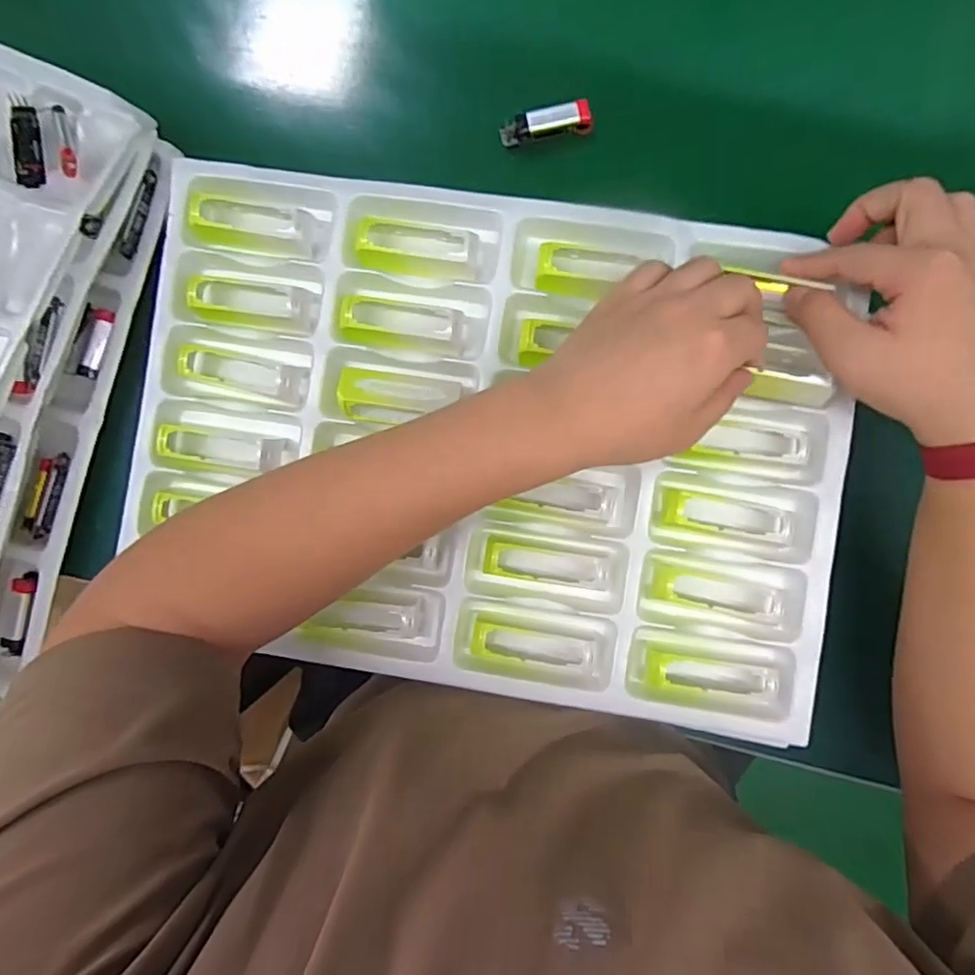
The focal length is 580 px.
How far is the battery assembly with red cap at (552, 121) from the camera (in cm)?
44.5
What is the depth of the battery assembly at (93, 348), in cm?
45.9
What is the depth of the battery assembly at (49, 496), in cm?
45.1
